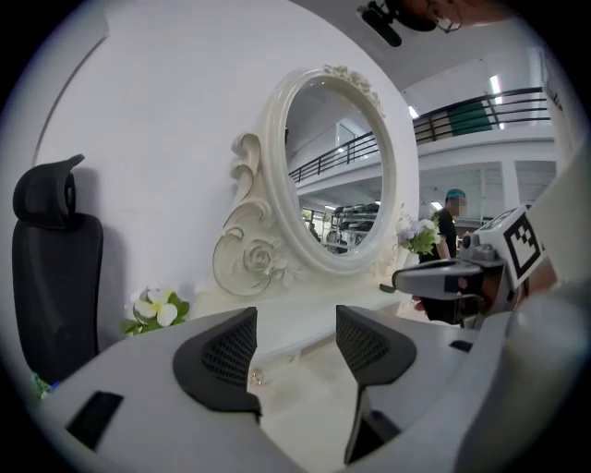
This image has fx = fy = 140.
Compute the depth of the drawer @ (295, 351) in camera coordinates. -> Estimated at 16.4 cm.
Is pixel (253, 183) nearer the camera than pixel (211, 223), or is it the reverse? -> I'd say pixel (253, 183).
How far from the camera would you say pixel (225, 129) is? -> Roughly 27.4 cm from the viewpoint.
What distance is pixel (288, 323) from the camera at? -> 22.0 cm.
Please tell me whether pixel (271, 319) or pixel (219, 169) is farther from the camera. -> The more distant is pixel (219, 169).
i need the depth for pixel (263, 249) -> Roughly 25.1 cm.
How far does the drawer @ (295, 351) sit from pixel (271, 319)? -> It's about 8.3 cm.
